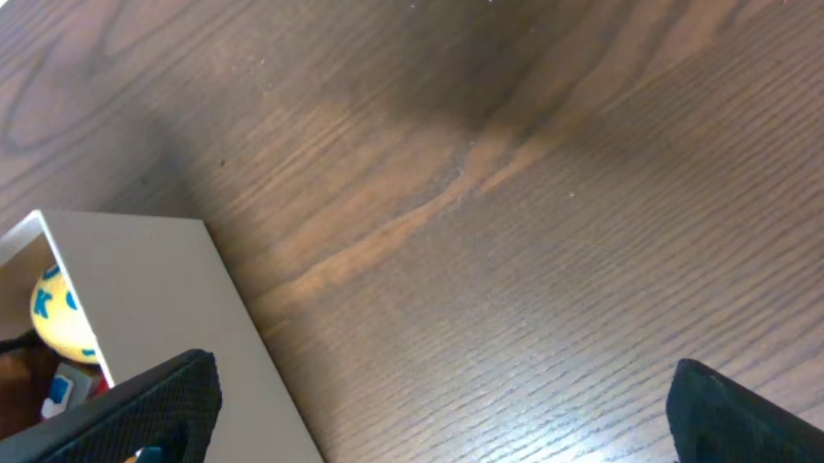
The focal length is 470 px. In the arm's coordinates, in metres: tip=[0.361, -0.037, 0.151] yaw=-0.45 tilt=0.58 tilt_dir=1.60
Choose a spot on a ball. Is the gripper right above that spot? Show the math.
Ball: pixel (61, 325)
Spot straight below the gripper: (524, 311)
Gap right in the image: about -0.208 m
Gap up in the image: about -0.007 m
Image right, in the arm's axes = (cos(yaw), sin(yaw)) = (cos(-0.45), sin(-0.45)) = (0.900, -0.435)
Image up, in the arm's axes = (-sin(yaw), cos(yaw)) = (0.435, 0.900)
Move = gap right * image right + gap up * image up = -0.208 * (0.900, -0.435) + (-0.007) * (0.435, 0.900) = (-0.190, 0.084) m
Goal = tip + move = (0.361, -0.037) + (-0.190, 0.084) = (0.171, 0.047) m
Distance to move = sqrt((-0.190)^2 + 0.084^2) = 0.208 m
Lined up (within 0.02 m)? 0.208 >= 0.02, so no
